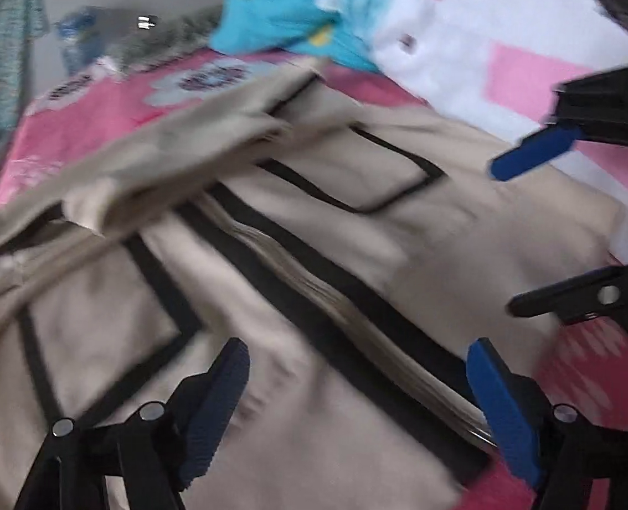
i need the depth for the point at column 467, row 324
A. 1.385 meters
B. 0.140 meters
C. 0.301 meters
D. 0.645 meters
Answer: B
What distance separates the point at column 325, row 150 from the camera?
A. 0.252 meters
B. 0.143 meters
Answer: A
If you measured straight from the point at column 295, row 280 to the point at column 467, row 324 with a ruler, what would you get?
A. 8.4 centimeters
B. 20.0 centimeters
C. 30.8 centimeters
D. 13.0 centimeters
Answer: A
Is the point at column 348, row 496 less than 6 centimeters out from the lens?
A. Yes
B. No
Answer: B
